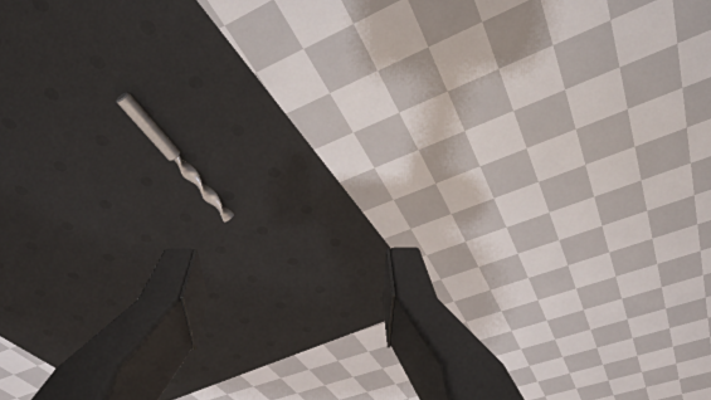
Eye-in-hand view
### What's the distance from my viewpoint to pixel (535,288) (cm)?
32.4 centimetres

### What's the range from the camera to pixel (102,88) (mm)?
229 millimetres

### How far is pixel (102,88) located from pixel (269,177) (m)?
0.084 metres

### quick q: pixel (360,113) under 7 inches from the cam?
no

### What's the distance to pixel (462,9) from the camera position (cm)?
21.2 centimetres

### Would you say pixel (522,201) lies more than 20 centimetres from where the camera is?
yes

